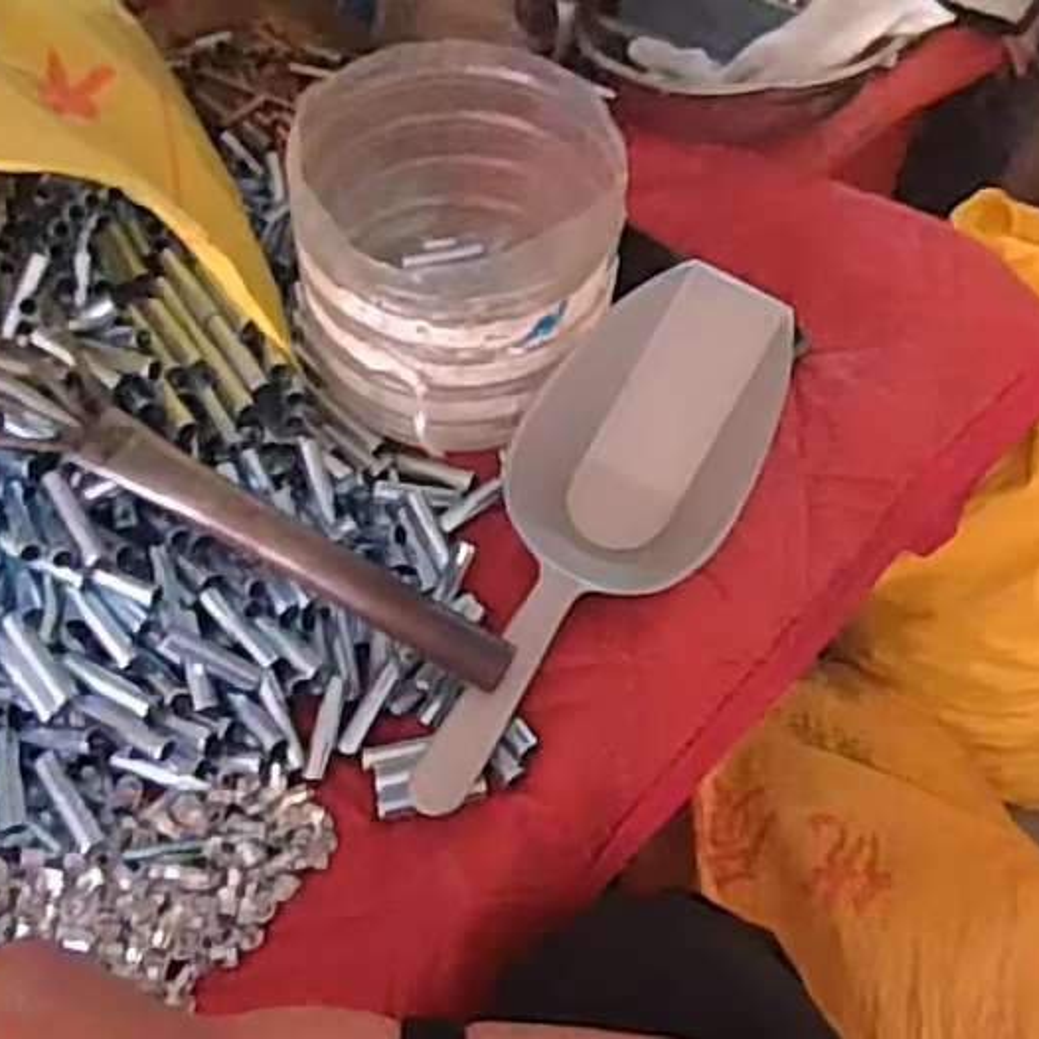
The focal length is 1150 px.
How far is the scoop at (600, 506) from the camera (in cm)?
54.5
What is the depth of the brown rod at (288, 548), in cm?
50.8
